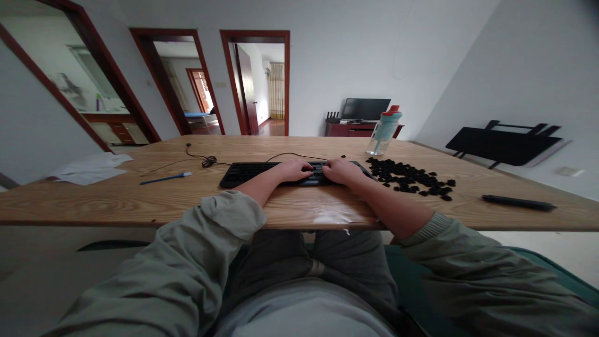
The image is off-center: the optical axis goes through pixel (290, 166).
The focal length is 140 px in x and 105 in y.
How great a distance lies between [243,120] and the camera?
2.643m

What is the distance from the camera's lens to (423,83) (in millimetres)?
1925

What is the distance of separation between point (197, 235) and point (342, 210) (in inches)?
10.28

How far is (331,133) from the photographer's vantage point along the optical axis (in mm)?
2381

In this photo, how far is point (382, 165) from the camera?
1.647ft

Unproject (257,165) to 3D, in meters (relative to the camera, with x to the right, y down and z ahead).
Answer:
(-0.106, -0.005, 0.467)

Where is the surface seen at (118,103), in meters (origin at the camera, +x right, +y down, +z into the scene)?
(-2.766, -1.333, 2.323)

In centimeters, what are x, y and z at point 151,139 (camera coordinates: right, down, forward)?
(-219.8, -57.1, 229.5)

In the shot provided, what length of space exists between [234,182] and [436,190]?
1.724 ft

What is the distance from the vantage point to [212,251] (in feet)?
0.636

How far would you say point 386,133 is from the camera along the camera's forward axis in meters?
0.564

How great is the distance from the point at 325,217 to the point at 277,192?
13.1cm

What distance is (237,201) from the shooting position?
0.740 feet

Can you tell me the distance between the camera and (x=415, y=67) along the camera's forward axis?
5.979 ft

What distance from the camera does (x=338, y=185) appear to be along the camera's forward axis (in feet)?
1.263
